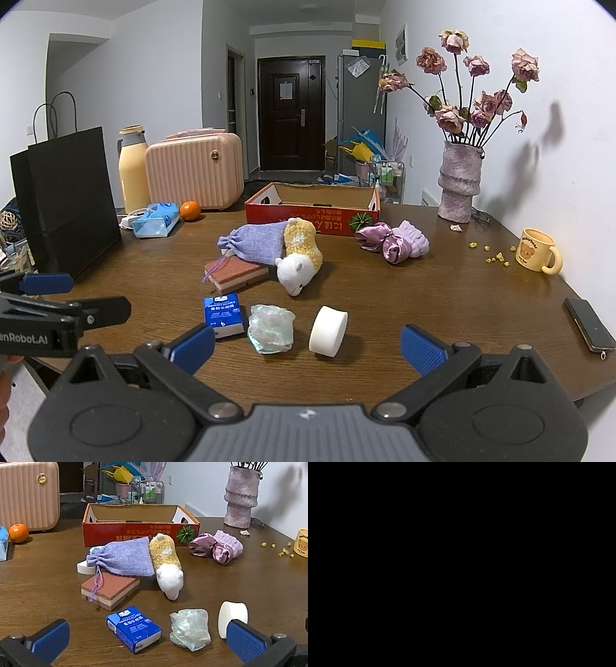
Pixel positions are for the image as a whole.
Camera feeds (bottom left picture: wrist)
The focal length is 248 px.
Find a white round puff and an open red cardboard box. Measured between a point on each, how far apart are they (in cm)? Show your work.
White round puff: at (229, 611), depth ~ 36.8 cm
Open red cardboard box: at (140, 530), depth ~ 67.5 cm
Difference in the image plane ~ 22.0 cm
Depth difference = 67.5 - 36.8 = 30.7 cm
Straight-line distance = sqrt(difference in the image plane**2 + depth difference**2) = sqrt(22.0**2 + 30.7**2) = 37.8 cm
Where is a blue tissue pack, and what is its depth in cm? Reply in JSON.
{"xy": [133, 629], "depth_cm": 35.5}
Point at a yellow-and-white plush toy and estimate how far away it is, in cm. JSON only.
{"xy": [166, 560], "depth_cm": 49.7}
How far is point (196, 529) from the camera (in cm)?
70.3
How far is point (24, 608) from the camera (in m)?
0.41
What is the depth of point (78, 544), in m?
0.69
